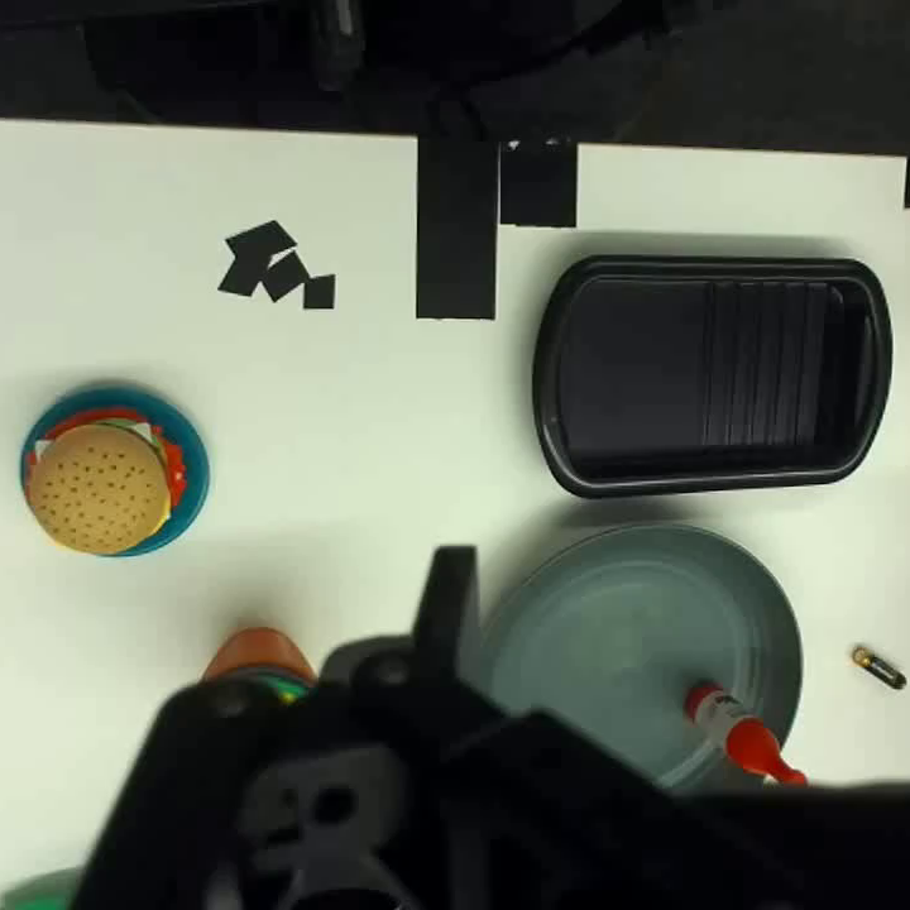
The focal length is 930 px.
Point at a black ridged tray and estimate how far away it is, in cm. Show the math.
Location: (713, 373)
Edge pixels: (711, 257), (711, 491)
Span in the image = 491 − 257 = 234 px
Real span ≈ 15.1 cm
Distance from the camera = focal length × real span / span in the image = 930 × 15.1 / 234 = 60.0 cm
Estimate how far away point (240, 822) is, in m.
0.090
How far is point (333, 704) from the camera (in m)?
0.115
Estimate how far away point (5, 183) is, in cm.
49.3
